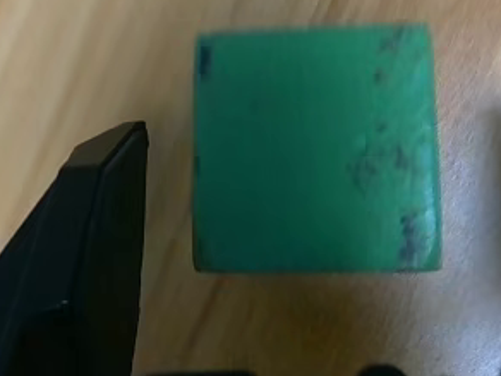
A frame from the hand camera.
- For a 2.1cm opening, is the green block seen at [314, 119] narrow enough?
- no
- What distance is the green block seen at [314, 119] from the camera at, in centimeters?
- 10.2cm
